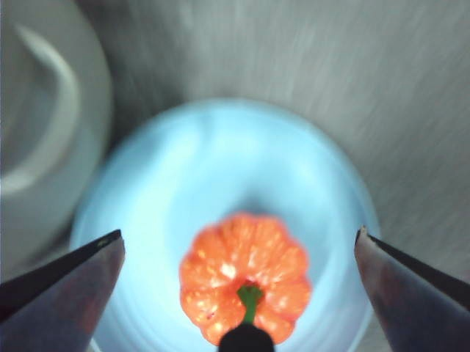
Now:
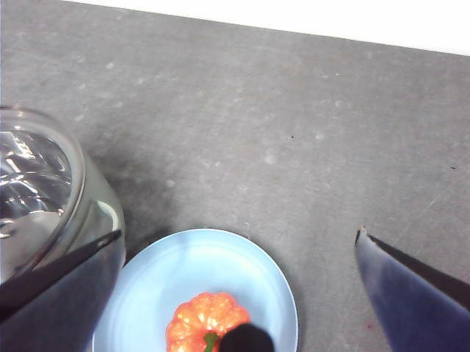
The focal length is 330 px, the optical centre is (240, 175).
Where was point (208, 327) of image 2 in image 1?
[247, 276]
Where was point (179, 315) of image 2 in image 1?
[200, 252]
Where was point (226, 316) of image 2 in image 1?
[276, 262]
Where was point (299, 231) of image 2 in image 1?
[391, 120]
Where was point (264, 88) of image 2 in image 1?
out of view
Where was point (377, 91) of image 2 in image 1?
out of view
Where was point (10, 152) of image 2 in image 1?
out of view
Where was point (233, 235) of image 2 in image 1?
[288, 120]
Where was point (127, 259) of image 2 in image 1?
[121, 139]
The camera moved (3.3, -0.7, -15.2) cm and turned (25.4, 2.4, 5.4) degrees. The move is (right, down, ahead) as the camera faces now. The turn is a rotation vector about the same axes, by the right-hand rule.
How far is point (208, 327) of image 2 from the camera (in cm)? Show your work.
In image 1: (247, 276)
Lens distortion: small
With the camera's turn undone = (247, 276) rotated by (-25.4, -2.4, -5.4) degrees = (254, 475)
Disparity in y = 475 - 327 = 148 px
Pixels from centre = 475 - 175 = 300 px
Depth = (focal length * move down - pixels from centre * move ahead) / disparity = (330 * (-0.7) - 300 * (-15.2)) / 148 = (-231 - (-4560)) / 148 = 4329 / 148 = 29.2 cm
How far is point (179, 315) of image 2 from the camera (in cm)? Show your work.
In image 1: (200, 252)
Lens distortion: small
With the camera's turn undone = (200, 252) rotated by (-25.4, -2.4, -5.4) degrees = (191, 444)
Disparity in y = 444 - 315 = 129 px
Pixels from centre = 444 - 175 = 269 px
Depth = (focal length * move down - pixels from centre * move ahead) / disparity = (330 * (-0.7) - 269 * (-15.2)) / 129 = (-231 - (-4088.8)) / 129 = 3857.8 / 129 = 29.9 cm
